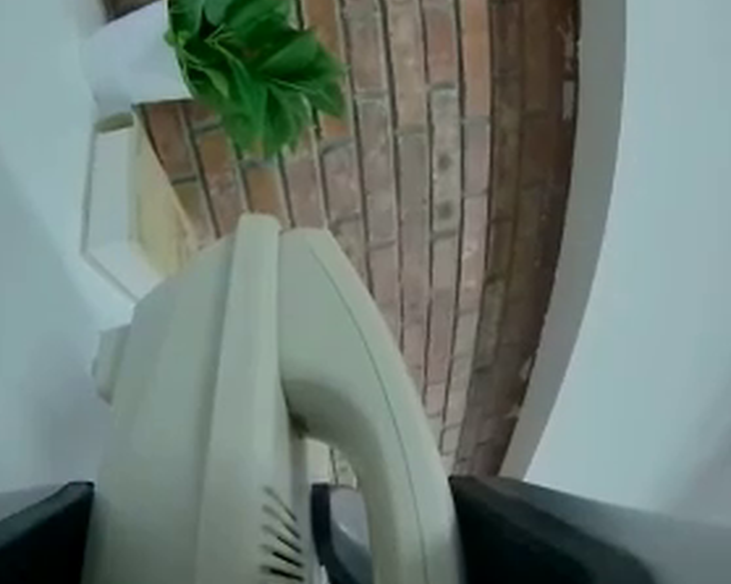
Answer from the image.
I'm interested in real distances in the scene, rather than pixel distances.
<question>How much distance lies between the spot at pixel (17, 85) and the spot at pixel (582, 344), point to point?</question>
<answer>My estimate is 0.917 m.</answer>
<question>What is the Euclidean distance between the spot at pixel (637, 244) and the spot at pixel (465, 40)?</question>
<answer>It comes to 0.461 m.</answer>
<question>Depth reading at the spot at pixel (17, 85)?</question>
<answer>It's 0.185 m away.</answer>
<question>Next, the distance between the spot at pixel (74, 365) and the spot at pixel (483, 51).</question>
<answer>Looks like 0.669 m.</answer>
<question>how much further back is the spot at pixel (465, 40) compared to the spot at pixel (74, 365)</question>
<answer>Roughly 0.334 m farther from the camera.</answer>
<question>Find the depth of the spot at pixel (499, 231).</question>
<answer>About 0.745 m from the camera.</answer>
